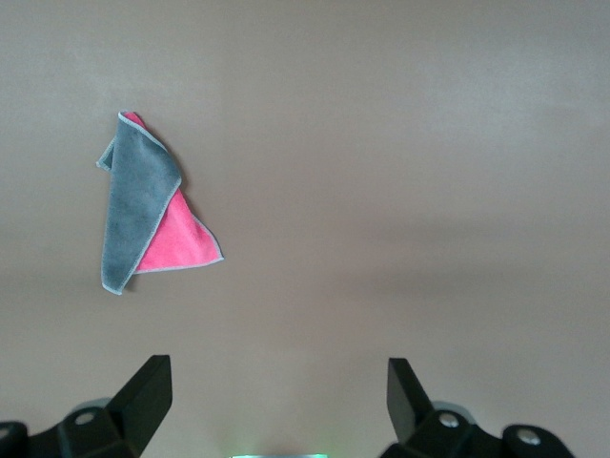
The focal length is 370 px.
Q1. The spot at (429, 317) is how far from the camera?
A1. The range from the camera to the spot at (429, 317) is 61.7 cm.

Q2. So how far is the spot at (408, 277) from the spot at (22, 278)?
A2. The 3D distance between the spot at (408, 277) and the spot at (22, 278) comes to 60.6 cm.

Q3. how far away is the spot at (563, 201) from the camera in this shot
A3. The range from the camera to the spot at (563, 201) is 57.9 cm.

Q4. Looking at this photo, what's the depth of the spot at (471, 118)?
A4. The distance from the camera to the spot at (471, 118) is 54.1 cm.

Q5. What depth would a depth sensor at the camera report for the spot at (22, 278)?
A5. Seen from the camera, the spot at (22, 278) lies at a depth of 56.6 cm.

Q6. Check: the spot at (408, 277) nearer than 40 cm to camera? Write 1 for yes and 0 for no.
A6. 0

